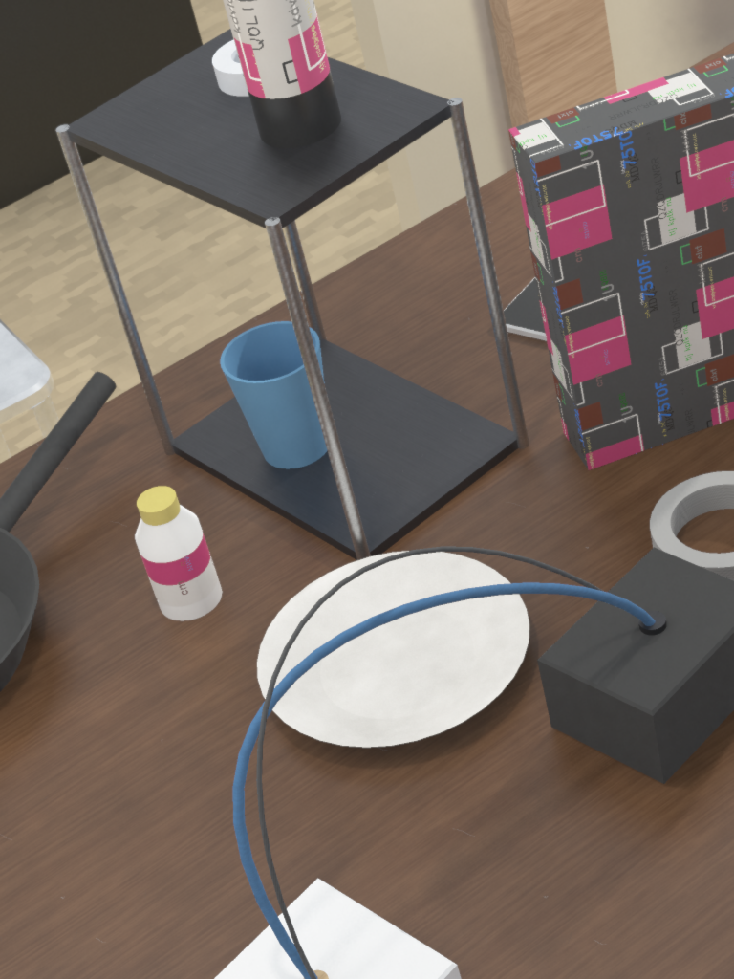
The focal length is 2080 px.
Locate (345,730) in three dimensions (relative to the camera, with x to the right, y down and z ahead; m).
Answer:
(-0.015, 0.167, 1.442)

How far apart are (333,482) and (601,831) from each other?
43.0cm

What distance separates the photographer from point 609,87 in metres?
2.935

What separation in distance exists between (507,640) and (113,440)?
466 mm

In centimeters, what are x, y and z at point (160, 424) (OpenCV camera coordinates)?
(-17.2, -5.4, 173.0)

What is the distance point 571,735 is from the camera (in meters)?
1.410

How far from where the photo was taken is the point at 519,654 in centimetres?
145.5

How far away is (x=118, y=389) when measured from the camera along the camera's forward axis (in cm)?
350.2

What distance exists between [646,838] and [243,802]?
28.3 centimetres

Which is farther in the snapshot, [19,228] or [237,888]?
[19,228]

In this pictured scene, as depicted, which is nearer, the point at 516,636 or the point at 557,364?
the point at 516,636

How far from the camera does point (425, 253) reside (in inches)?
75.14

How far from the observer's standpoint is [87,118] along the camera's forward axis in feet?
5.131

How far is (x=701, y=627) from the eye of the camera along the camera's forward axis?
1371 millimetres

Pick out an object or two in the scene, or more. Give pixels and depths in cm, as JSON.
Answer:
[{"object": "plate", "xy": [399, 657], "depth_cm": 150.2}, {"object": "bottle", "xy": [176, 556], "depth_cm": 154.6}]

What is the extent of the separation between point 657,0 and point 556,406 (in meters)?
1.450

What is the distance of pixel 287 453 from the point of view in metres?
1.675

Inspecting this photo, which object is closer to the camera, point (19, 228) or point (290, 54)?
point (290, 54)
